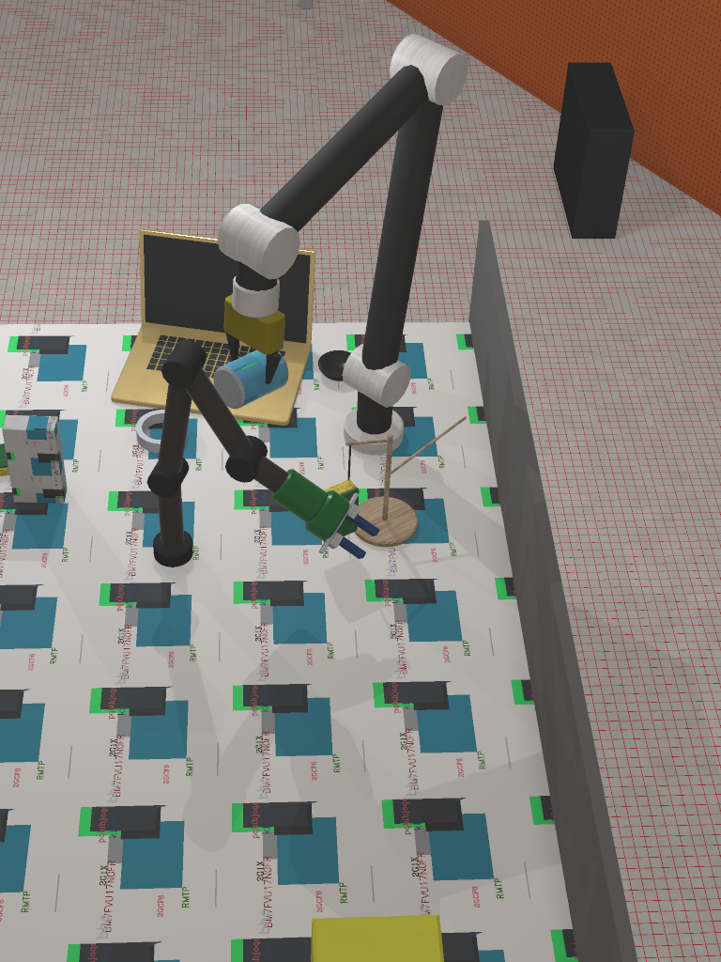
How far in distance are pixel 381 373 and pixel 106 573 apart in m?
0.619

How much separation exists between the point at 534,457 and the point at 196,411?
752 millimetres

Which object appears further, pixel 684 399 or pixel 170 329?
pixel 684 399

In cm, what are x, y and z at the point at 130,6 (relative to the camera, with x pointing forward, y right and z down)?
(568.8, -85.0, -175.0)

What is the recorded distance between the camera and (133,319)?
171.14 inches

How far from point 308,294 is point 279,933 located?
4.441 feet

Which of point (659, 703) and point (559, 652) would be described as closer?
point (559, 652)

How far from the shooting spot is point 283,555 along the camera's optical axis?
2.766m

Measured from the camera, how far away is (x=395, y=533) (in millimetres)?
2798

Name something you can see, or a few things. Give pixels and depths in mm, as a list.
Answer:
- can (248, 380): 2517 mm
- box (35, 458): 2762 mm

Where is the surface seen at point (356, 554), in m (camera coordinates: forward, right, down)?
(2.572, -0.007, 0.123)

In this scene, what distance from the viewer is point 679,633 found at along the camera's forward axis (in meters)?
3.578

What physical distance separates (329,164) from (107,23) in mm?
3466

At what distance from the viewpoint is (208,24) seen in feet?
18.396

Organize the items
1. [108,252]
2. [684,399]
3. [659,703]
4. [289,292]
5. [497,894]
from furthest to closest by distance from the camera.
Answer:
[108,252] > [684,399] > [659,703] > [289,292] > [497,894]

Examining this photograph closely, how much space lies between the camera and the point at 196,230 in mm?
4672

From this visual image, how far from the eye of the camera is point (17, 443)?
273.7cm

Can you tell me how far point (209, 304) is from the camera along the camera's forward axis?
3156mm
